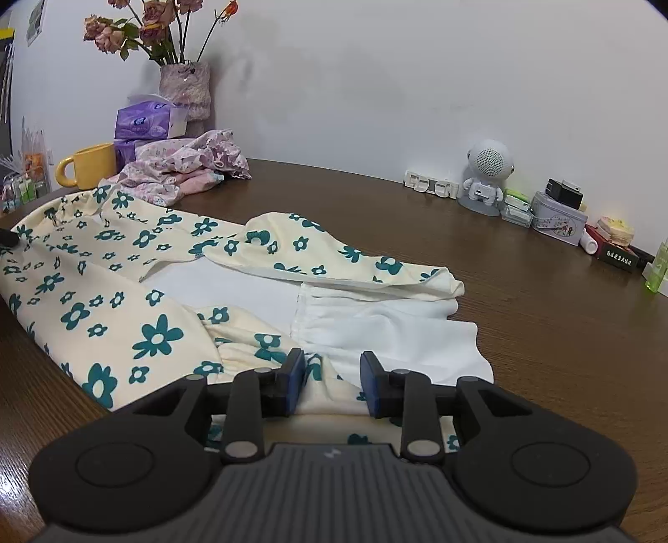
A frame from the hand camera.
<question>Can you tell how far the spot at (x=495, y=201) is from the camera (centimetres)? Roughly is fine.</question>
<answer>approx. 50 centimetres</answer>
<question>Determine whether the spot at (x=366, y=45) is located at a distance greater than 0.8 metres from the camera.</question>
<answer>no</answer>
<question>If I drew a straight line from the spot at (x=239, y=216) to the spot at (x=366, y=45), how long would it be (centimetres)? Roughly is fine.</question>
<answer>approx. 45 centimetres</answer>
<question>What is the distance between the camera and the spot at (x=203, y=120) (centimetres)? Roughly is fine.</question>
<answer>approx. 68 centimetres</answer>
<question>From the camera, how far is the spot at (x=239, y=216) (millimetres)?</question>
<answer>approx. 358 millimetres</answer>
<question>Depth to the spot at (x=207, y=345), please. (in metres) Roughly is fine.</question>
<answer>approx. 0.16 metres</answer>
